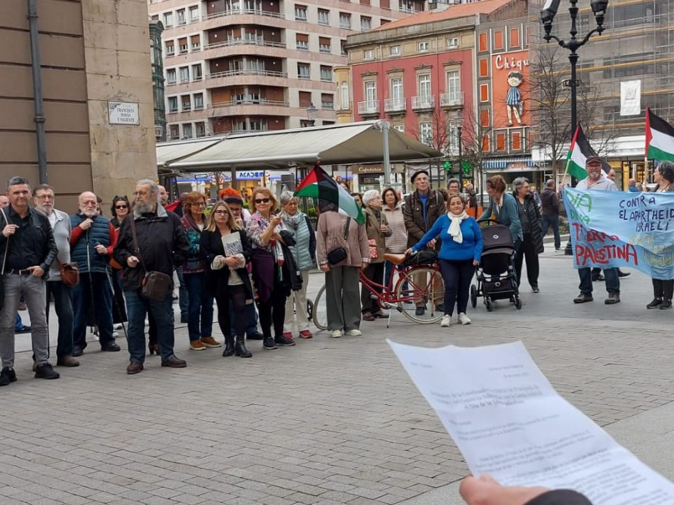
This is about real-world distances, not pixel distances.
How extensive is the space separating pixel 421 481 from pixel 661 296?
28.0 ft

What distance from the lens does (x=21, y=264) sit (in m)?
10.4

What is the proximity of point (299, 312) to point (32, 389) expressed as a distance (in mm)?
3937

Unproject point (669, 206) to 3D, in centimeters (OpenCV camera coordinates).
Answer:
(467, -65, 1311)

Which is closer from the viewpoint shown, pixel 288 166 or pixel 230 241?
pixel 230 241

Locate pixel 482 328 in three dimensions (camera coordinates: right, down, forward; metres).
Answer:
(1.87, 0.98, 12.24)

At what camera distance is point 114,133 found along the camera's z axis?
16184mm

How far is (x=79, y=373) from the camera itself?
1064cm

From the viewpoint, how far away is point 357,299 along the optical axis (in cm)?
1251

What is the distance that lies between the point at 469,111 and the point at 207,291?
198ft

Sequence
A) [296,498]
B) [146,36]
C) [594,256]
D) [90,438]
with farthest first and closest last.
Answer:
[146,36], [594,256], [90,438], [296,498]

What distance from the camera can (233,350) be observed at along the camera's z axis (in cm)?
1139

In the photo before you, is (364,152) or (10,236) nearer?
(10,236)

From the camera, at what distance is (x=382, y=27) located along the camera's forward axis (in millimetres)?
79666

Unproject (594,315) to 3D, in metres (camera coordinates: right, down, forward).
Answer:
(3.51, 0.86, 12.82)

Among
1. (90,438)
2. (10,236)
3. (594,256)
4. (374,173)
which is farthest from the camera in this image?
(374,173)

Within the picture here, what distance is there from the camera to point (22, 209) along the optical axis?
1052 centimetres

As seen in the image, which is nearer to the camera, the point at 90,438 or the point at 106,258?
the point at 90,438

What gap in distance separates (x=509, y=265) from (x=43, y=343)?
6558 mm

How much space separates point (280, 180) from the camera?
37.5 m

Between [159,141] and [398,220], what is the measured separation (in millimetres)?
39070

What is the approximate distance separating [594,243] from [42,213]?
761 cm

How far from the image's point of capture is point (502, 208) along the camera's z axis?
14.5 m
